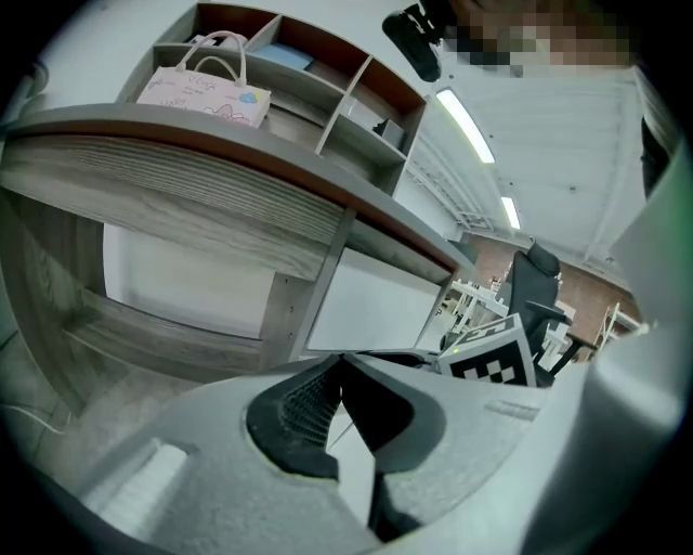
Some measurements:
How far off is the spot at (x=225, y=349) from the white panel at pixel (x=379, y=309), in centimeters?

~44.5 cm

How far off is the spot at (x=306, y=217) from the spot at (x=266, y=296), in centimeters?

~42.9 cm

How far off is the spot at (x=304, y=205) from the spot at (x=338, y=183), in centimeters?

~4.7 cm

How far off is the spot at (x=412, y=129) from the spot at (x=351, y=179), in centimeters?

~61.3 cm

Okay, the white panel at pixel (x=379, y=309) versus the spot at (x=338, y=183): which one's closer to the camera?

The spot at (x=338, y=183)

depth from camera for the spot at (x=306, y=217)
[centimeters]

~13.0 cm

